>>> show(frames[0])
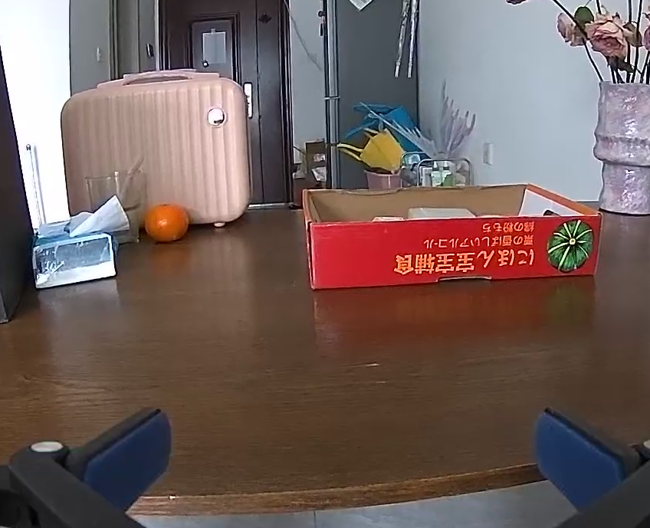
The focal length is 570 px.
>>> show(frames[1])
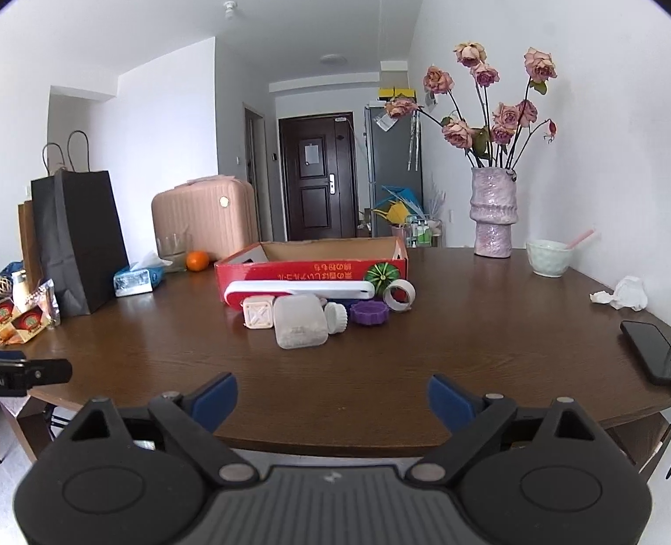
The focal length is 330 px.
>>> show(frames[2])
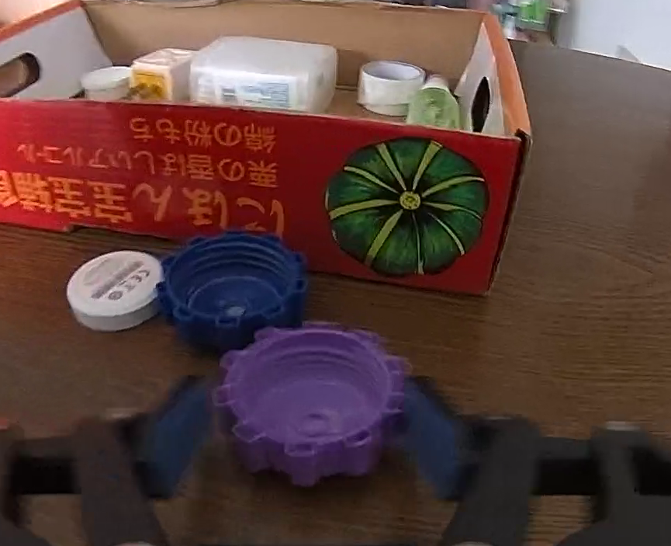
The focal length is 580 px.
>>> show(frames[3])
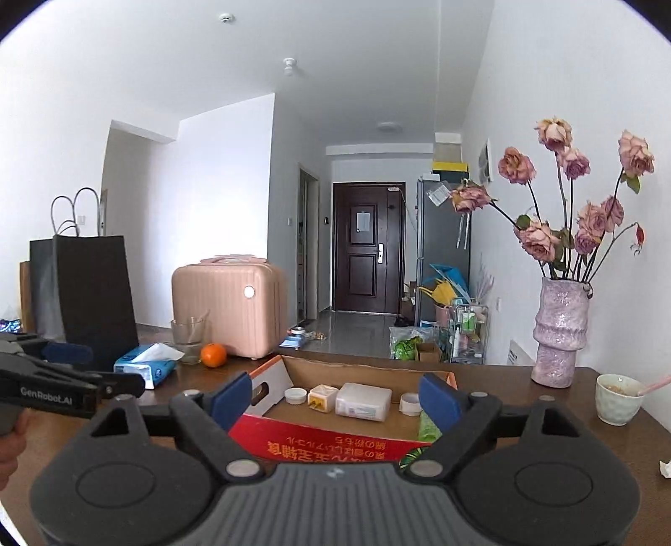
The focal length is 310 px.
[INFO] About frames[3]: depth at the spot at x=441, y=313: 2682 millimetres
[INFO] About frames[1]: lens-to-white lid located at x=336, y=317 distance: 399 millimetres
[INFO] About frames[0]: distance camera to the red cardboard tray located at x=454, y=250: 579 millimetres
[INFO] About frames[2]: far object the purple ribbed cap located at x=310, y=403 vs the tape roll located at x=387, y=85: the tape roll
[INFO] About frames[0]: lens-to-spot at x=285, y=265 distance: 672 millimetres
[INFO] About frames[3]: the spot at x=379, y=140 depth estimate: 4080 millimetres
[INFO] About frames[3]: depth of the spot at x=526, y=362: 1213 millimetres
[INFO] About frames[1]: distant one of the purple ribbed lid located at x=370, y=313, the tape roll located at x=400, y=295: the tape roll
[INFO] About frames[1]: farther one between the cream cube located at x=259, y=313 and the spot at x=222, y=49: the spot at x=222, y=49
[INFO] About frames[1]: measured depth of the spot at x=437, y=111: 2149 millimetres
